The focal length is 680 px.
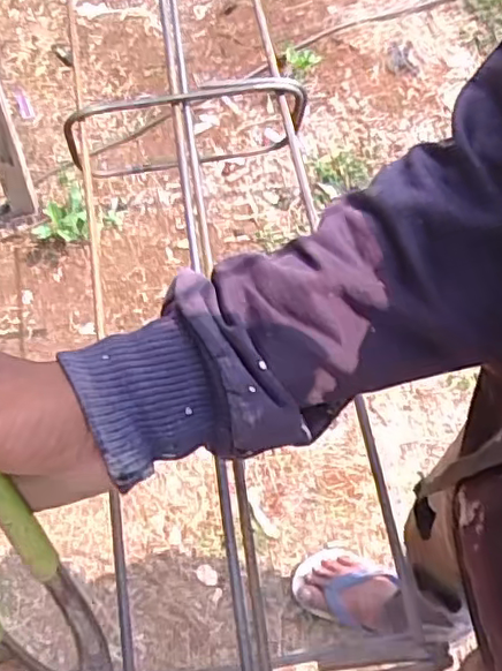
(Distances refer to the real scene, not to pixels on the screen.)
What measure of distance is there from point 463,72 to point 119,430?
5.254 ft

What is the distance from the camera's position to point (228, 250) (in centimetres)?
143.0

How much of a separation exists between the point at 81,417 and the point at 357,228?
0.14m

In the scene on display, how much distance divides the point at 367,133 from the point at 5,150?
2.667ft

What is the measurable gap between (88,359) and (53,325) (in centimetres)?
111.1

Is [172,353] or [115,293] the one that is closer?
[172,353]

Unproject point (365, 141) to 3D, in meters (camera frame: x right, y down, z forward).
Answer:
(0.264, -0.449, 1.547)

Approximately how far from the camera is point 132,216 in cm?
142.3

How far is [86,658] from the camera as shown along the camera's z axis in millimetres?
345

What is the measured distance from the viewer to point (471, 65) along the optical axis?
5.270ft

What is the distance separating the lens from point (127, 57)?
1.64 meters

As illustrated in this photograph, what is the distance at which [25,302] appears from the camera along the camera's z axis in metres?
1.35

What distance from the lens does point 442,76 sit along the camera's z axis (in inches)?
63.33

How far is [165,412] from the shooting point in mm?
284

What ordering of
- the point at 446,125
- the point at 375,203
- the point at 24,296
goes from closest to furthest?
the point at 375,203 < the point at 24,296 < the point at 446,125

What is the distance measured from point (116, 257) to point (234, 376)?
3.835 feet

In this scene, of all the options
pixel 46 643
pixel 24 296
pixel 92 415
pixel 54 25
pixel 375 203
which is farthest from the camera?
pixel 54 25

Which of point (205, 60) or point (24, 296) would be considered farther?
point (205, 60)

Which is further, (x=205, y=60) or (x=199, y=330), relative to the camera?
(x=205, y=60)

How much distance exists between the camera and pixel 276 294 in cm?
28.9

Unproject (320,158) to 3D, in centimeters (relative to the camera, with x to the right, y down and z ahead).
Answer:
(15.8, -40.2, 152.2)

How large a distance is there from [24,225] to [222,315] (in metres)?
1.27

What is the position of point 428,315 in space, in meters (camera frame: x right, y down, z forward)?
(0.075, -0.009, 0.294)
